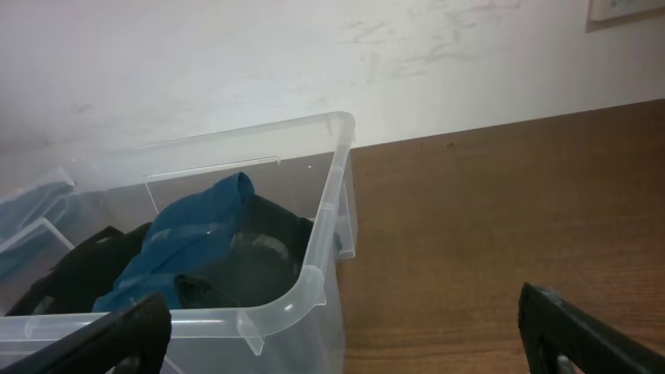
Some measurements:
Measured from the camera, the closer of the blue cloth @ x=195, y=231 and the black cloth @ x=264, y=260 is the black cloth.
